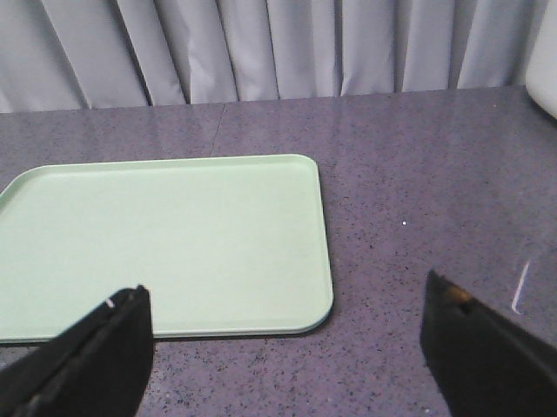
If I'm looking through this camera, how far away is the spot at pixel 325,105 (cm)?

Its depth is about 68.0 cm.

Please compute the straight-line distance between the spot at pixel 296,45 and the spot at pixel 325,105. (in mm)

My estimate is 104 mm.

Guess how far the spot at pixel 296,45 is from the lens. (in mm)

Depth: 673 mm.

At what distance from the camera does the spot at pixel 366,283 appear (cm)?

Somewhere near 37.9 cm.

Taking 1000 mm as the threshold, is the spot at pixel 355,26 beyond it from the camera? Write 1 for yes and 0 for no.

0

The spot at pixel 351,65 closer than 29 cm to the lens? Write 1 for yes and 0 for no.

0

